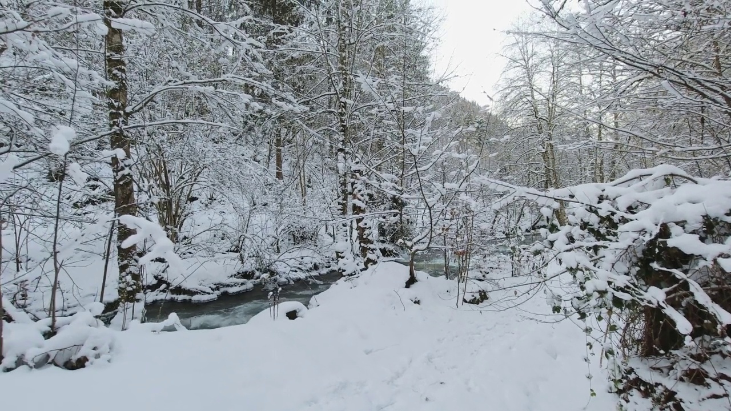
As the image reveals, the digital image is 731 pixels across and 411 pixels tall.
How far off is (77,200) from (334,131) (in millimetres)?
4713

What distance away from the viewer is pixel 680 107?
309 centimetres

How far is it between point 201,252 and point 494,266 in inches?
286

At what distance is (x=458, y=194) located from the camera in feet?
19.1

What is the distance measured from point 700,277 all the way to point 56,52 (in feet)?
17.5

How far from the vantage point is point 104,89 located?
4309 mm

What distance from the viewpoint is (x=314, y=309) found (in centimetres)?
460

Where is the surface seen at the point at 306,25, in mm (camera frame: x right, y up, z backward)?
(-1467, 4516, -7918)

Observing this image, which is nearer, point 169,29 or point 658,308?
point 658,308

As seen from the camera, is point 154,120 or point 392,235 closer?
point 154,120

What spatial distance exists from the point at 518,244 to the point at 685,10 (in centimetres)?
822

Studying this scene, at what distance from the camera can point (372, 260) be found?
23.0 feet

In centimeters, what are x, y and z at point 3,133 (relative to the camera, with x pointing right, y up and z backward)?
(-320, 63, -279)

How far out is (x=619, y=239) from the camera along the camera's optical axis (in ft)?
6.97

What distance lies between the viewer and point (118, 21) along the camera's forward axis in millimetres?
3410

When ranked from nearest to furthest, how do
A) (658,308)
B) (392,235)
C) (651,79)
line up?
(658,308), (651,79), (392,235)

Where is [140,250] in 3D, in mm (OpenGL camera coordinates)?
(-3193, -635, -4477)

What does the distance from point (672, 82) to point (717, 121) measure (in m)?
0.57

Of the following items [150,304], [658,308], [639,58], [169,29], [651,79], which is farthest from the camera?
[150,304]

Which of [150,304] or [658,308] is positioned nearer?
[658,308]

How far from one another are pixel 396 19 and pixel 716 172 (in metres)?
6.47

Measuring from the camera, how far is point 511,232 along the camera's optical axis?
969 centimetres

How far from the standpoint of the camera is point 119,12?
461 centimetres
